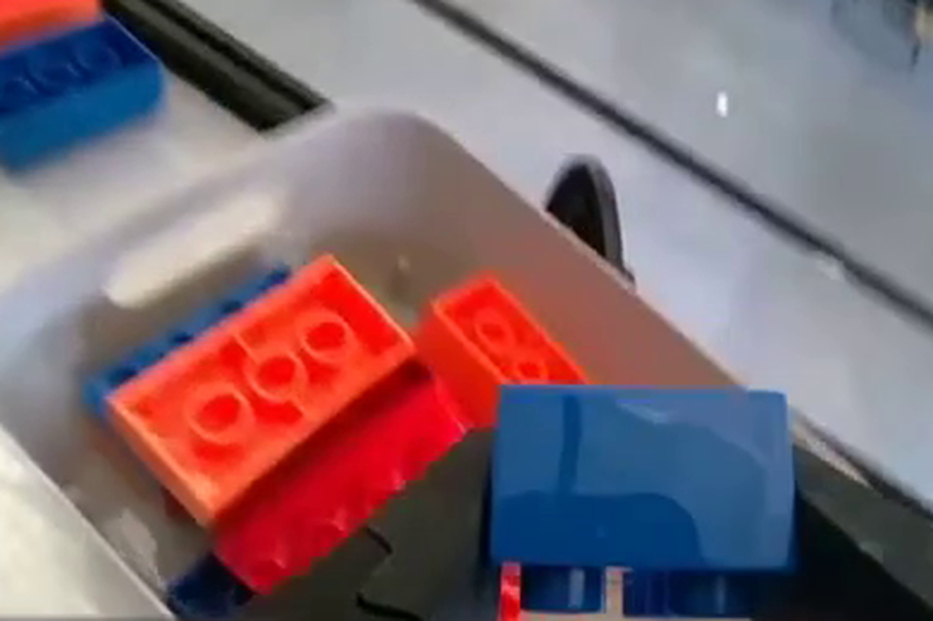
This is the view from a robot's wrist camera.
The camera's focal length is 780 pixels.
line length the small blue block @ (x=48, y=94) to the large blue block @ (x=643, y=471) (centimetres) = 28.2
true width of the large blue block @ (x=643, y=471) (centimetres) = 3.2
farther object (the large blue block @ (x=643, y=471) | the small blue block @ (x=48, y=94)) = small blue block
